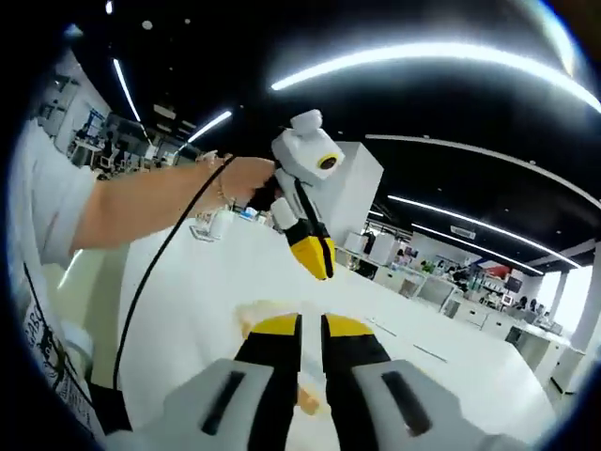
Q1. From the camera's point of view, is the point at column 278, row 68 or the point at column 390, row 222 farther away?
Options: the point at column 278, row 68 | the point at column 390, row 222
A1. the point at column 390, row 222

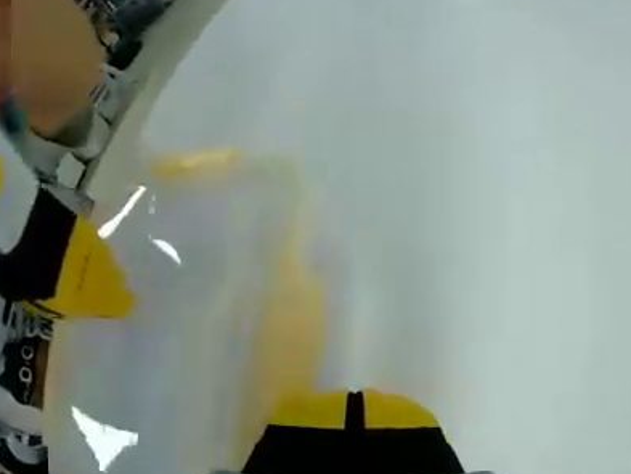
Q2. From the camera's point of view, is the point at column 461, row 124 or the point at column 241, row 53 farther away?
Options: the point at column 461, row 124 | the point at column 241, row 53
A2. the point at column 241, row 53

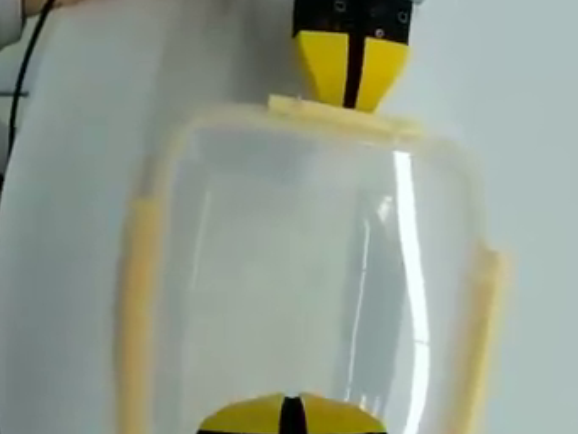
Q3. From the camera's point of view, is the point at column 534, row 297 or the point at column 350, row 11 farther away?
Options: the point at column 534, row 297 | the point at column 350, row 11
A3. the point at column 534, row 297

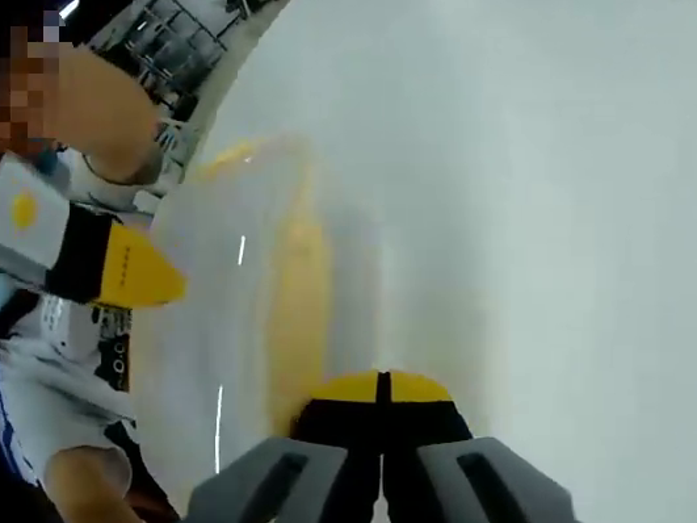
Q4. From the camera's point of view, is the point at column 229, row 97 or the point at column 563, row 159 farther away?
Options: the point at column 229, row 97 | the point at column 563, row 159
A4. the point at column 229, row 97

